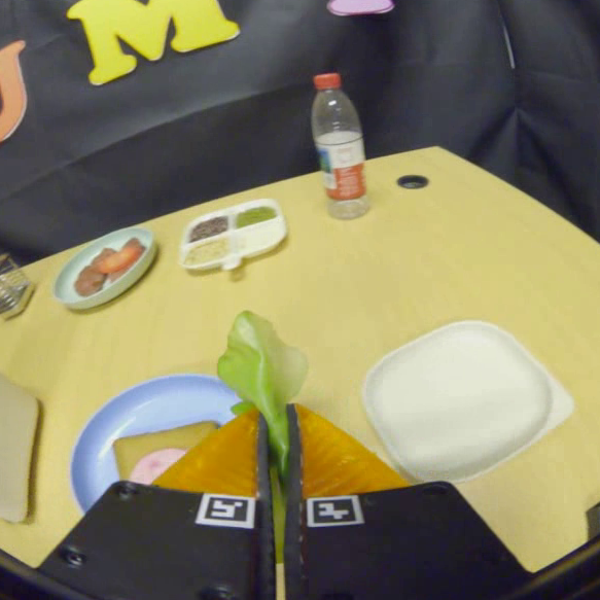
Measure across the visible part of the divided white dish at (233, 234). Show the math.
Real span ~ 16.3 cm
Opposite edges: (181, 254), (284, 220)
Apparent span = sqrt((284 - 181)**2 + (254 - 220)**2) = 108 px
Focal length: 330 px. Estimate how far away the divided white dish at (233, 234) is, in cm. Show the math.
Depth = focal length * real span / apparent span = 330 * 16.3 / 108 = 49.8 cm
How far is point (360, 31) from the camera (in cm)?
56.9
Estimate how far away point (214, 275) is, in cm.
43.5
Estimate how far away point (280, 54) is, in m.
0.587
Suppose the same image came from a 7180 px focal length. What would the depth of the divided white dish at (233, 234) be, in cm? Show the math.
Depth = focal length * real span / apparent span = 7180 * 16.3 / 108 = 1083.6 cm
